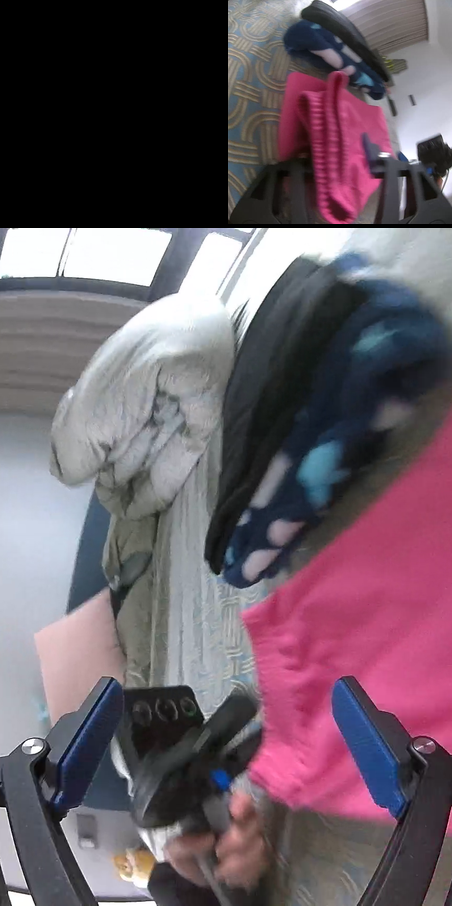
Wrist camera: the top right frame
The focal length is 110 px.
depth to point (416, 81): 1.850 m
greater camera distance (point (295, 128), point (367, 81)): point (367, 81)
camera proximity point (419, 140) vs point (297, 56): point (297, 56)
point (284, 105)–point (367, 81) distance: 0.184 m
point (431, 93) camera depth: 1.597 m
